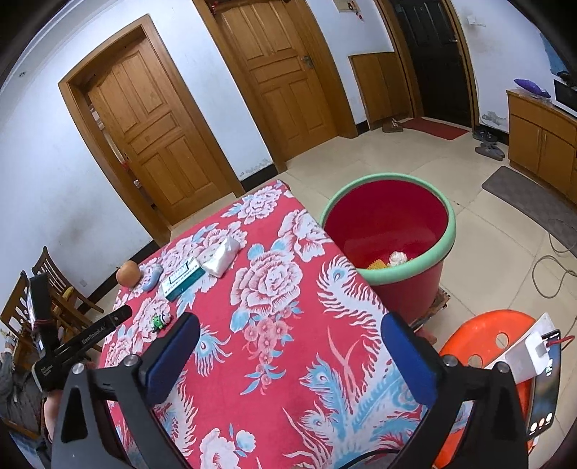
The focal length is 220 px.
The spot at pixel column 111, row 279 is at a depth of 71 in.
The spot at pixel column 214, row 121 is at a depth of 60 in.
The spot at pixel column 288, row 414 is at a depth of 7 in.
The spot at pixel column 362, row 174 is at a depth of 58 in.
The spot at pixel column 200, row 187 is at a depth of 79 in.
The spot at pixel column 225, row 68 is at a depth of 50 in.
